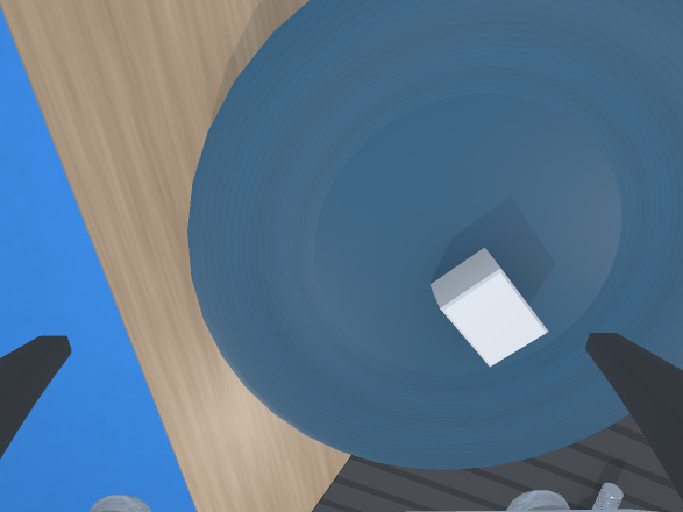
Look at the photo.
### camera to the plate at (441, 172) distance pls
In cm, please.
17.0 cm

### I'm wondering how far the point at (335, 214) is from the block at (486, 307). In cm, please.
6.8 cm

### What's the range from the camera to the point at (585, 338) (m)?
0.200 m

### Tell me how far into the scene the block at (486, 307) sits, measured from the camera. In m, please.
0.171 m

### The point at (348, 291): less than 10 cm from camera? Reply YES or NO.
NO

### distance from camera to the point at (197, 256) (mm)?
167 mm

